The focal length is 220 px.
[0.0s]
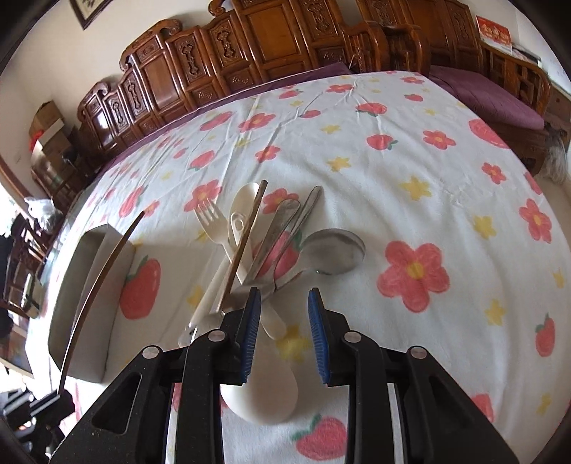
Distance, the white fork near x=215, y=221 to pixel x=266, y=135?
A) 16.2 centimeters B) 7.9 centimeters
A
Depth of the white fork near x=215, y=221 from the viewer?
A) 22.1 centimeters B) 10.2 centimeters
A
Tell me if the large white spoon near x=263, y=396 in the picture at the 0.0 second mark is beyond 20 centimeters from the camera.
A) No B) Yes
A
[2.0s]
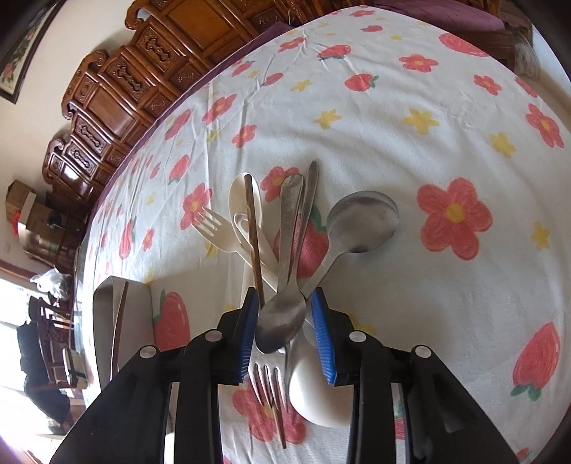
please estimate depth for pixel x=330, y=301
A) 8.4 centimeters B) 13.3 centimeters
B
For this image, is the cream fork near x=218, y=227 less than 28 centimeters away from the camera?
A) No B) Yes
B
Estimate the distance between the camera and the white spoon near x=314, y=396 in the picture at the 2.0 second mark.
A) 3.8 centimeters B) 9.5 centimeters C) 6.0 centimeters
B
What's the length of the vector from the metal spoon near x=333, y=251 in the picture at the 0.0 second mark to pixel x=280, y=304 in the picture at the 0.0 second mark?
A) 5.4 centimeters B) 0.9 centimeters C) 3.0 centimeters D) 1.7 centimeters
A
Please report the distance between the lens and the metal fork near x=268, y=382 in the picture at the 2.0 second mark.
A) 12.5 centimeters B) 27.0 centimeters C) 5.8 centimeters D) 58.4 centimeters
A
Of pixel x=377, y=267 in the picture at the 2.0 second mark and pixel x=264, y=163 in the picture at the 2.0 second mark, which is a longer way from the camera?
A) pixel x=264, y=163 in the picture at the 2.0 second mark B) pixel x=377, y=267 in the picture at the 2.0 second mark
A
